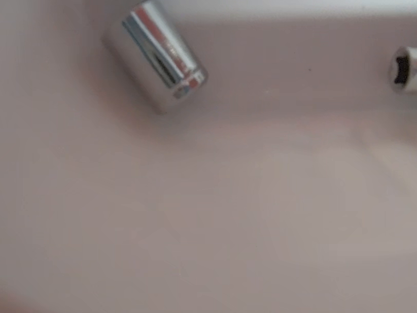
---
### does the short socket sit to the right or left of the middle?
left

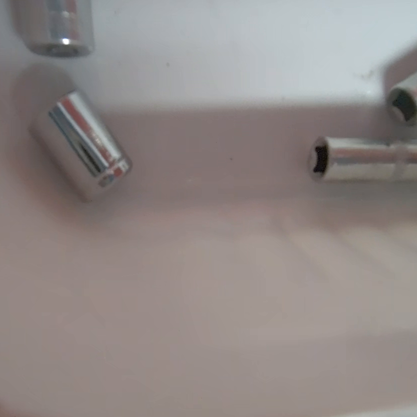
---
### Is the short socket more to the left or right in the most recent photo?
left

